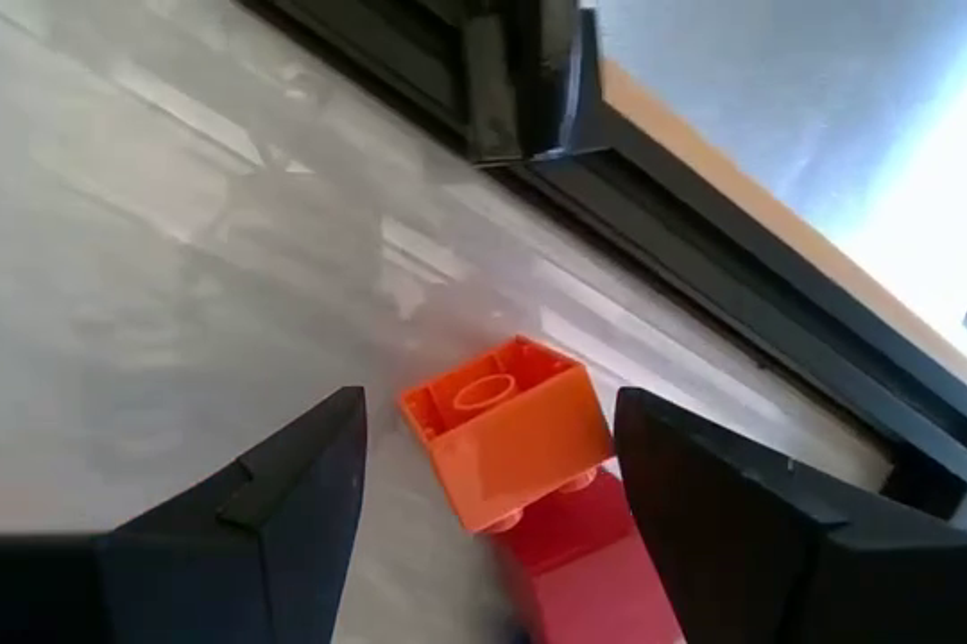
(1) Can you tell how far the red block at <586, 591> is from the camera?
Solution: The red block at <586, 591> sits about 4.3 in away.
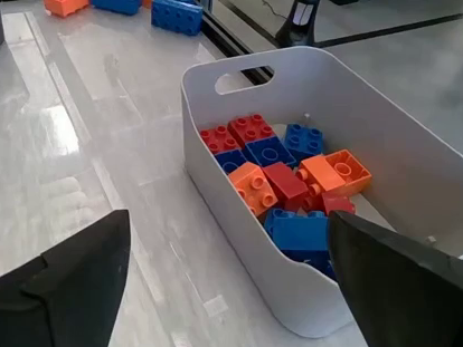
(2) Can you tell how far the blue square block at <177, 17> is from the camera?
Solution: The blue square block at <177, 17> sits about 18.0 in away.
